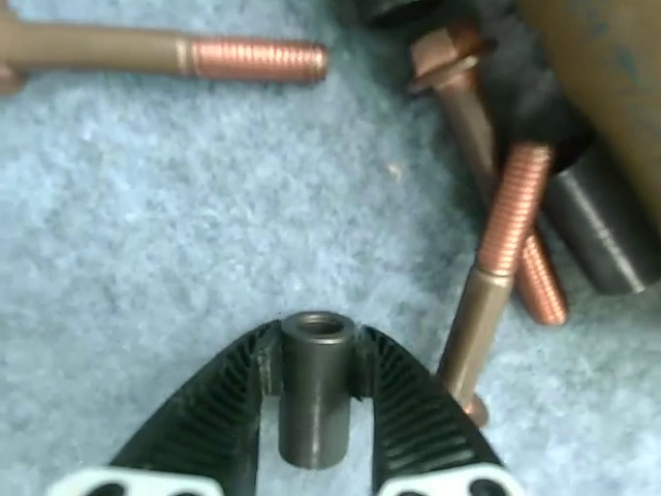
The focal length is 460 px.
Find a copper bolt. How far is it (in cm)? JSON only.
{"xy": [490, 279], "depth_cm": 10.3}
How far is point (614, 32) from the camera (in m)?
0.082
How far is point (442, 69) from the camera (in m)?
0.097
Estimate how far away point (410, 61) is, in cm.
10.0
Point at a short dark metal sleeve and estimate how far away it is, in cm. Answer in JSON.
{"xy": [317, 338], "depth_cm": 10.3}
